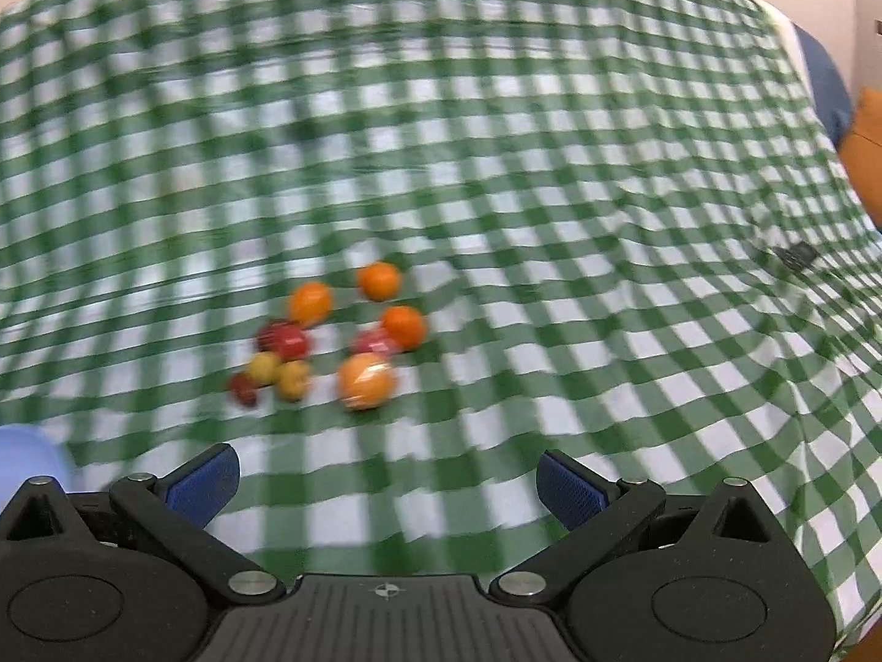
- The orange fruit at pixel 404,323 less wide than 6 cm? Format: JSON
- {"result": true}
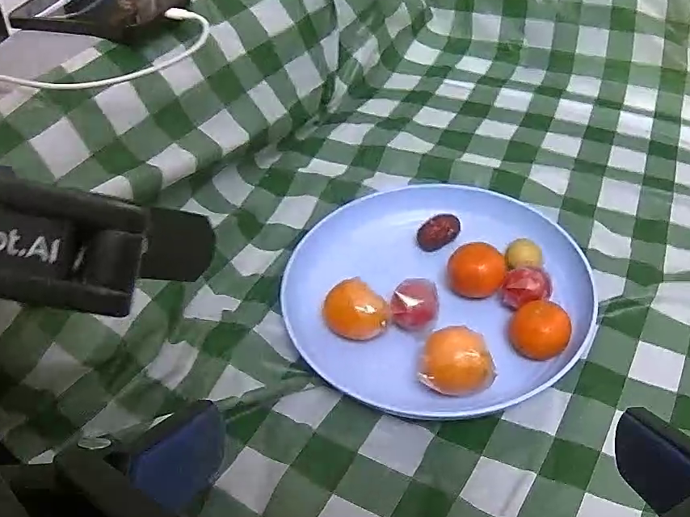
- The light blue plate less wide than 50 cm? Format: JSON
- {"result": true}
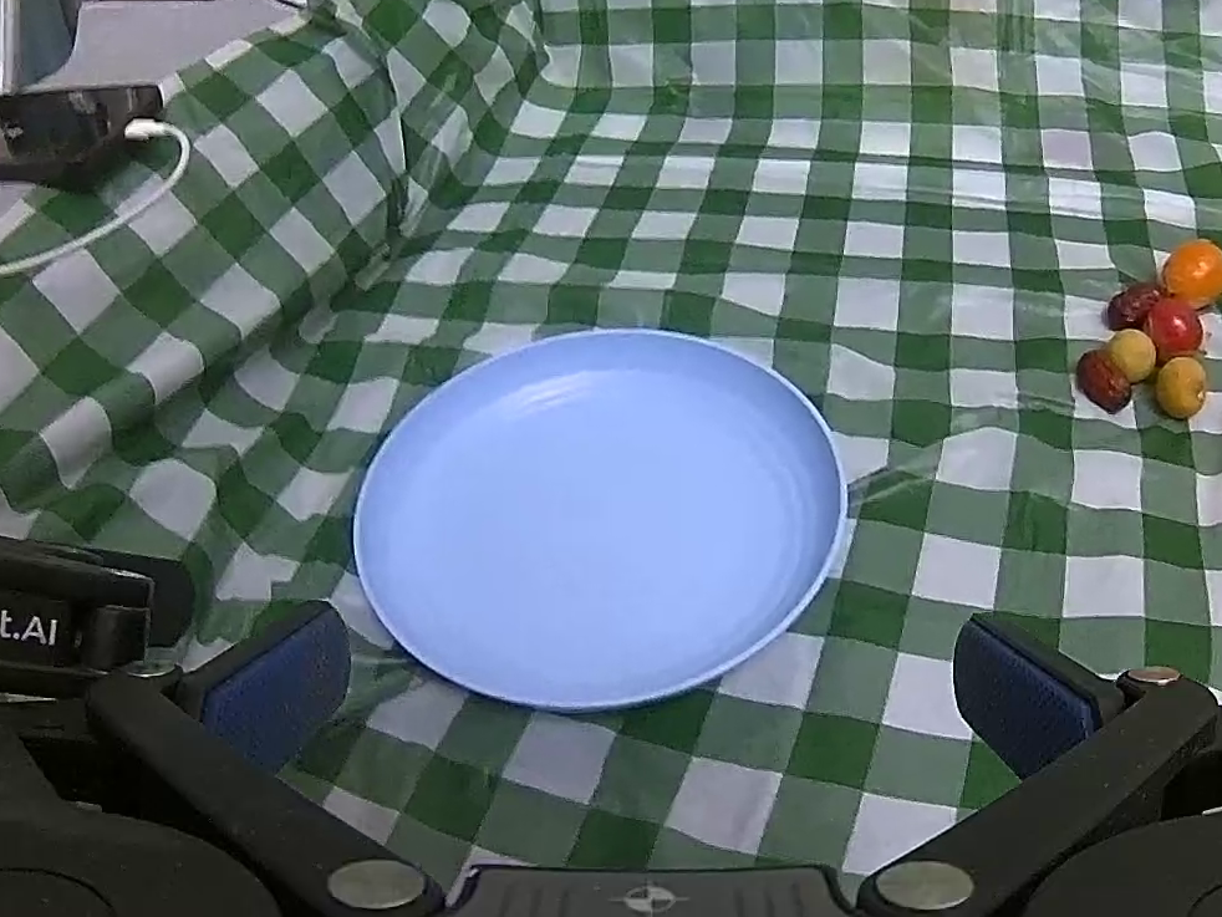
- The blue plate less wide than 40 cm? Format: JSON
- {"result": true}
